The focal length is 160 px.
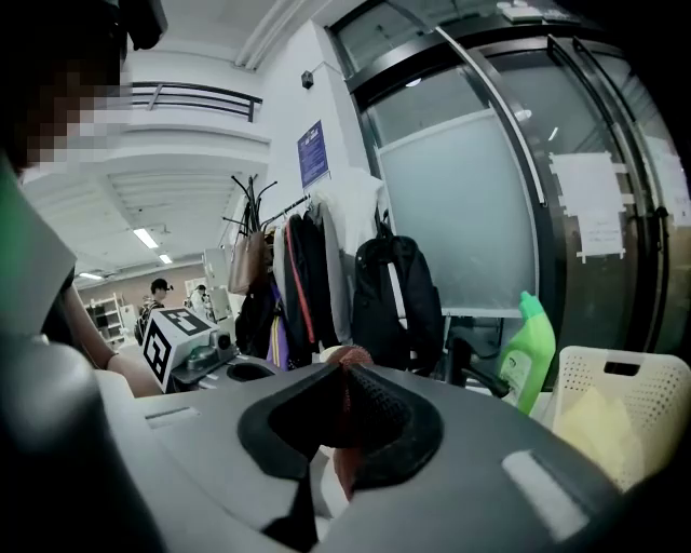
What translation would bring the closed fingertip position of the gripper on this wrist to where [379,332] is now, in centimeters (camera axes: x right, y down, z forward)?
(12.0, 11.5, 41.0)

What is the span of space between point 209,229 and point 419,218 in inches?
167.98

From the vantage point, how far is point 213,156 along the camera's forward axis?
109.7 centimetres

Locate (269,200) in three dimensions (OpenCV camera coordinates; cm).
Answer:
(-78.4, -83.6, 150.7)

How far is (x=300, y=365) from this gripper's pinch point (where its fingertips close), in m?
0.851

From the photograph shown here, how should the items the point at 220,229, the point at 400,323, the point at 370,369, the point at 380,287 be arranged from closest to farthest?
the point at 370,369
the point at 400,323
the point at 380,287
the point at 220,229

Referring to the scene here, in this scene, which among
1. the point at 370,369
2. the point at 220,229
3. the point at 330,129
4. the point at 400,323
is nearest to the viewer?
the point at 370,369

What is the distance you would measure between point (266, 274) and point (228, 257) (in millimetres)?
1301

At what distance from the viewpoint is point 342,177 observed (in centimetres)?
74.2

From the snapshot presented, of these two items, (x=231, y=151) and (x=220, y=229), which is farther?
(x=220, y=229)

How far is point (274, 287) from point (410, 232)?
931 millimetres

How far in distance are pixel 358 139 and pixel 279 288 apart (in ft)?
3.810

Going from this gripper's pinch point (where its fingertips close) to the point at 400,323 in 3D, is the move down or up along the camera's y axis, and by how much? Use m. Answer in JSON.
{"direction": "down", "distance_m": 0.092}

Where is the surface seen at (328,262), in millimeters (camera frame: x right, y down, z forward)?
(-69, -76, 683)

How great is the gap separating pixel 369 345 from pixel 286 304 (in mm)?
468

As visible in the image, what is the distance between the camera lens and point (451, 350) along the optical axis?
0.235 meters

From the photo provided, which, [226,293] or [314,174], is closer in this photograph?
[314,174]

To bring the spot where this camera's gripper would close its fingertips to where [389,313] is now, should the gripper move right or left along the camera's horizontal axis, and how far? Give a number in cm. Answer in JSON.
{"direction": "right", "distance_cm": 15.3}

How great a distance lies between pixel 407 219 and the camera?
104.7cm

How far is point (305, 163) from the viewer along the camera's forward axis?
3.533 ft

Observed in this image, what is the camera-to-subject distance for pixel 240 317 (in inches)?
31.35

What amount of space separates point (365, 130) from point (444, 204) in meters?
0.864

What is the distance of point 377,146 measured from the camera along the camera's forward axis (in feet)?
3.481

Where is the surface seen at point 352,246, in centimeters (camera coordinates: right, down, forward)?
(3.3, -15.2, 71.8)

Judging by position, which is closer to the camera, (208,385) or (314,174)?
(208,385)

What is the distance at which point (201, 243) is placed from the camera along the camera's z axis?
3.501 m

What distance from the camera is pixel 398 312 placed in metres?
0.554
